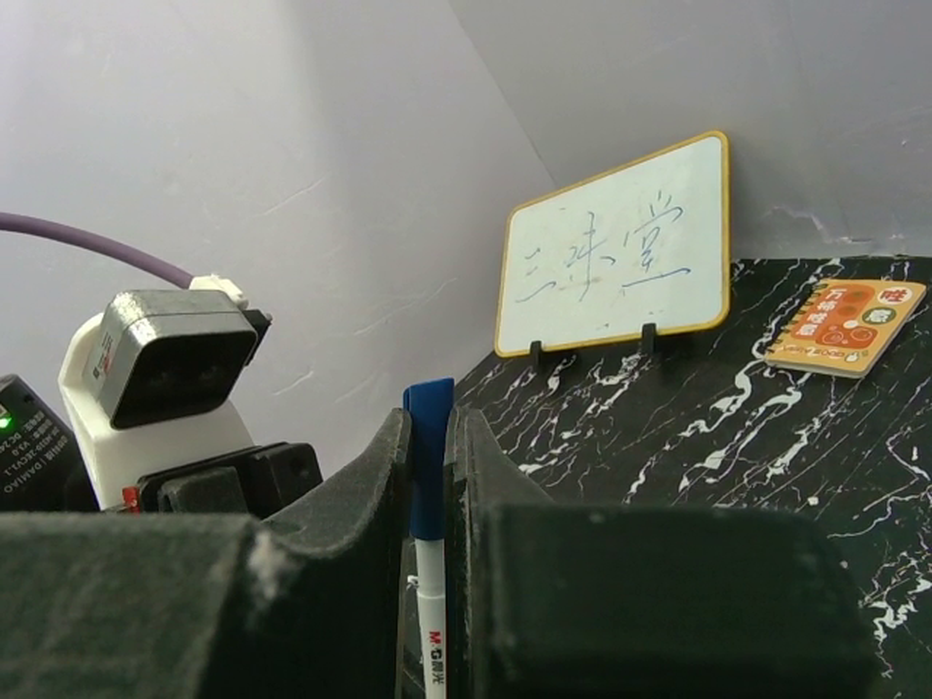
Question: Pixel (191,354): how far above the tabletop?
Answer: 30.8 centimetres

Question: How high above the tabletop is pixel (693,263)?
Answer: 6.1 centimetres

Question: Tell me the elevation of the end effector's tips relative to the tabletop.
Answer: 26.4 centimetres

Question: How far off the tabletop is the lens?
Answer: 32.9 centimetres

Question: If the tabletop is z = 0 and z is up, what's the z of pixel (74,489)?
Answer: 29.1 centimetres

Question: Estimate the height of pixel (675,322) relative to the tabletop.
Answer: 3.2 centimetres

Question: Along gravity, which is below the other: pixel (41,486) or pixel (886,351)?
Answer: pixel (886,351)

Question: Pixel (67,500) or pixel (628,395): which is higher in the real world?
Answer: pixel (67,500)

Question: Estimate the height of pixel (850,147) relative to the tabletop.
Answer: 9.4 centimetres

